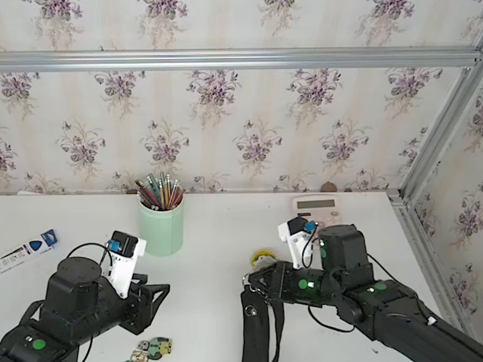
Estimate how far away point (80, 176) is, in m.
1.231
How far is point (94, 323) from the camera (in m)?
0.635
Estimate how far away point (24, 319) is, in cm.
60.0
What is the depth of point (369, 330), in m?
0.623
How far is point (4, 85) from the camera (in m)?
1.044
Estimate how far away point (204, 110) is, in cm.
110.1
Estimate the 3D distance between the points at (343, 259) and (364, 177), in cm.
67.1
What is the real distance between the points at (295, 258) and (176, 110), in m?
0.508
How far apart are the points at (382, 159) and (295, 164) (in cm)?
23.1
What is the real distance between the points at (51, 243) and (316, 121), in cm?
70.7
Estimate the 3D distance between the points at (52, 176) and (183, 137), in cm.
37.1
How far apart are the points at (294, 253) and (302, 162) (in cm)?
51.6
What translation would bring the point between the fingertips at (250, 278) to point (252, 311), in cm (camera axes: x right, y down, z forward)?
0.1, 5.6, -2.2
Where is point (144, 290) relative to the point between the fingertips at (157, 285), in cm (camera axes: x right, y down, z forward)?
-1.8, -0.1, -8.2
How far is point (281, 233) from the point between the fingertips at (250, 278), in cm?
10.6
